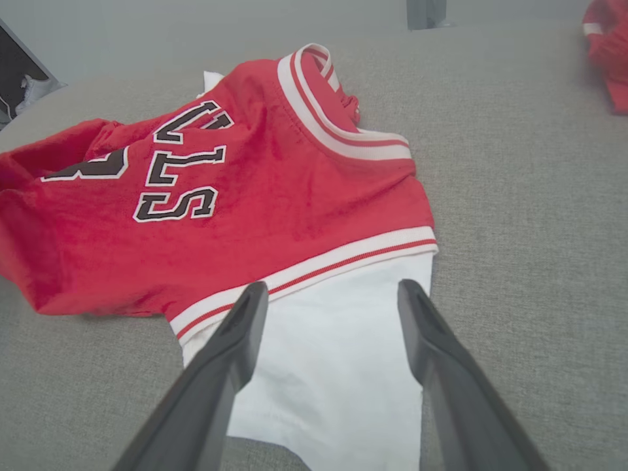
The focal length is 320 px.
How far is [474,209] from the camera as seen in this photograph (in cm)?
18.8

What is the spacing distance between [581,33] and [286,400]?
0.378 metres

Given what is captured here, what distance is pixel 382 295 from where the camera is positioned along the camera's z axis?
0.170 meters

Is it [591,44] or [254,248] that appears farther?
[591,44]

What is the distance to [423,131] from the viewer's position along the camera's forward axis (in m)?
0.237

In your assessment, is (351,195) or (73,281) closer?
(351,195)

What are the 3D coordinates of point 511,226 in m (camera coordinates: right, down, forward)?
(0.110, -0.005, 0.176)

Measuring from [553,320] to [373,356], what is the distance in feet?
0.288

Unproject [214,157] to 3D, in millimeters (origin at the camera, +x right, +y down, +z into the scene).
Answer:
(-70, -54, 234)

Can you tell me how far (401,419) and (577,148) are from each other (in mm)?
194

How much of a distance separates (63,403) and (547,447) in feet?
0.908

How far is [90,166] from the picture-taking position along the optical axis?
0.245m

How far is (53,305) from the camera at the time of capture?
216 millimetres

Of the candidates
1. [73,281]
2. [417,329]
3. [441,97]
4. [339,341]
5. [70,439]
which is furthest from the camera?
[441,97]

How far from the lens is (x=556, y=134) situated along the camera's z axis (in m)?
0.205

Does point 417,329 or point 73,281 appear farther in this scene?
point 73,281

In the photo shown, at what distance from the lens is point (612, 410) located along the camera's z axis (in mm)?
121

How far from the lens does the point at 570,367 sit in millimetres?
133

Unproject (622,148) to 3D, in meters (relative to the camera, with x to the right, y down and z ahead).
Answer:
(0.187, -0.053, 0.187)

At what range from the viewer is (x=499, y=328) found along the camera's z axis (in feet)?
0.490

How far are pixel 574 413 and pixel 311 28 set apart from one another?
2.361ft

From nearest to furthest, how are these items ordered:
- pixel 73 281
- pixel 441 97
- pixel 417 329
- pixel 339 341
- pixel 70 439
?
pixel 417 329 < pixel 339 341 < pixel 70 439 < pixel 73 281 < pixel 441 97

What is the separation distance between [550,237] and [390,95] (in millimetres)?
171
